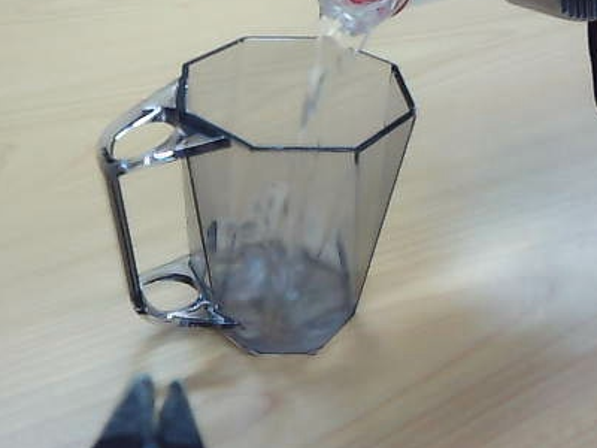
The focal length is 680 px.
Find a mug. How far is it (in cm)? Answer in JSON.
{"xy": [290, 184], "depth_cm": 20.9}
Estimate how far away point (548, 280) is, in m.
0.297
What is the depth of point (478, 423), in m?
0.240
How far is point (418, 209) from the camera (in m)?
0.336
